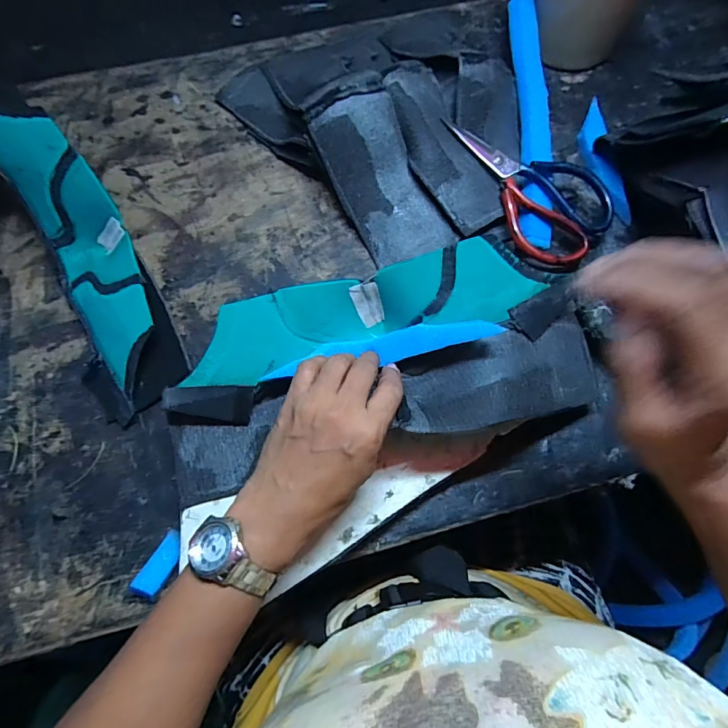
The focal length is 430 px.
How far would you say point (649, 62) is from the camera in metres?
0.53

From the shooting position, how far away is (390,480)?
33.7 centimetres

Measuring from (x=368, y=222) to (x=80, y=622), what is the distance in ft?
1.36

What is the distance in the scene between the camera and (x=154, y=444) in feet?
1.21

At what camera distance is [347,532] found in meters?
0.32

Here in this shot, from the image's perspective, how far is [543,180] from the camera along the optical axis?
1.387 feet

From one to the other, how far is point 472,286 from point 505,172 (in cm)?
15.9

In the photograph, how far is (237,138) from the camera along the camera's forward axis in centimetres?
49.3

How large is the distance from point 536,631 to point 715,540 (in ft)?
0.41

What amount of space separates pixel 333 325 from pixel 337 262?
10.0cm

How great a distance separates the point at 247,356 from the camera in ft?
1.12

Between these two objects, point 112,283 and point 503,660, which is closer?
point 503,660

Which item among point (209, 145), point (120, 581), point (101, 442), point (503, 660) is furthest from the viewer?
point (209, 145)

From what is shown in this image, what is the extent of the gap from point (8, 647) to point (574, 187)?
0.65m

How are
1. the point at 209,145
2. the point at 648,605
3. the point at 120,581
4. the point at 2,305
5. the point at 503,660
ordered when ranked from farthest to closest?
the point at 648,605 > the point at 209,145 > the point at 2,305 > the point at 120,581 > the point at 503,660

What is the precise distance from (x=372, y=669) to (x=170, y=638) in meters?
0.11

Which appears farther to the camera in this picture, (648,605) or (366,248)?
(648,605)

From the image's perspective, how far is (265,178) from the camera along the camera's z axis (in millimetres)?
472

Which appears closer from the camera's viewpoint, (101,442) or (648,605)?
(101,442)

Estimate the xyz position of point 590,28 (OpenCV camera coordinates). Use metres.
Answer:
(0.254, -0.377, 0.483)

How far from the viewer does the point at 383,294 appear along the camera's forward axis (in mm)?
365

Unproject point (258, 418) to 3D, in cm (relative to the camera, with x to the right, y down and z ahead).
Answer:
(-8.6, 4.4, 35.0)

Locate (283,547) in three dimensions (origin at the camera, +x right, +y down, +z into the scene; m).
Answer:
(-0.049, 0.112, 0.263)
